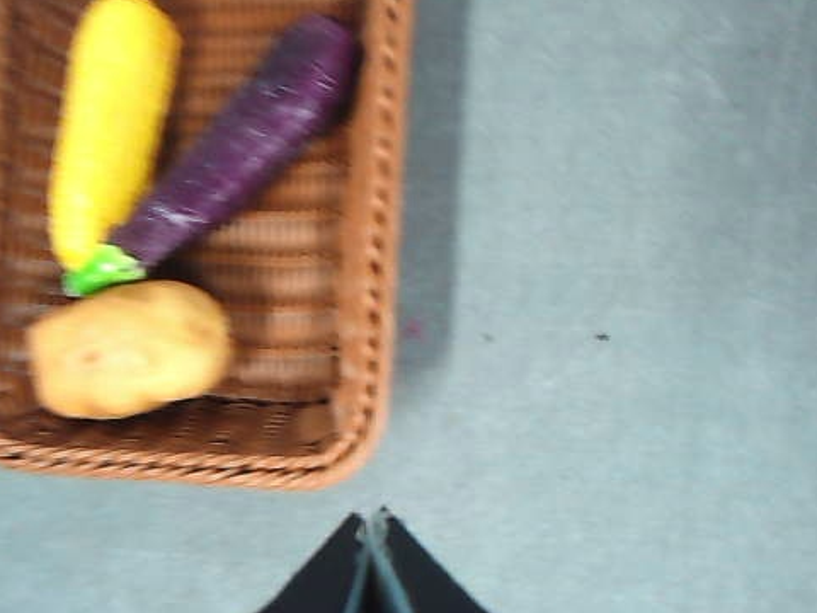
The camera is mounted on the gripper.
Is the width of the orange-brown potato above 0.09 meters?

no

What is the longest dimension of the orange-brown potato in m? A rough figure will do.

about 0.09 meters

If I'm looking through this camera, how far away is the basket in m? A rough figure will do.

about 0.32 meters

